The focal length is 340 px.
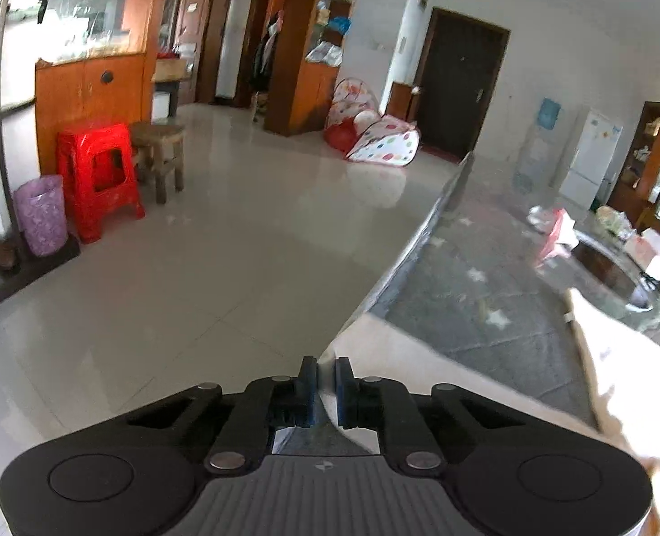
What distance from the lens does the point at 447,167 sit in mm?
3647

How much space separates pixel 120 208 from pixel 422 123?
3919 mm

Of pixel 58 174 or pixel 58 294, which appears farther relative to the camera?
pixel 58 174

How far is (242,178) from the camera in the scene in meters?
2.14

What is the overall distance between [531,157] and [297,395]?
4574 millimetres

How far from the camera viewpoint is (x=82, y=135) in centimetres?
102.6

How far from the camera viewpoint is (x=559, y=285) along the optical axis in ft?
1.17

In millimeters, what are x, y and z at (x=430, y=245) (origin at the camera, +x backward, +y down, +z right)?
(-352, -25, 109)

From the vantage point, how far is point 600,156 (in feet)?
9.31

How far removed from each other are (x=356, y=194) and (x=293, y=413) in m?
2.28

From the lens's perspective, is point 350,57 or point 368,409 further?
point 350,57

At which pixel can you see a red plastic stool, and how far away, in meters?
(97,177), 1.192 meters

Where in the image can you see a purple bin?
[41, 214]

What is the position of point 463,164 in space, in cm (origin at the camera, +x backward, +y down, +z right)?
(-78.1, -26.6, 33.9)

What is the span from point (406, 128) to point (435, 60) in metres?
1.86

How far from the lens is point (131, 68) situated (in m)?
1.33

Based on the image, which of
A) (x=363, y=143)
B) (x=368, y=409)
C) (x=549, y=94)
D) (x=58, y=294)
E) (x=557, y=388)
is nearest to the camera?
(x=368, y=409)

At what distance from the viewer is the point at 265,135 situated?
314.0 cm

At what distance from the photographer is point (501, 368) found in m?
0.22

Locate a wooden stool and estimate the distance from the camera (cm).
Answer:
[160,156], 149.7 cm
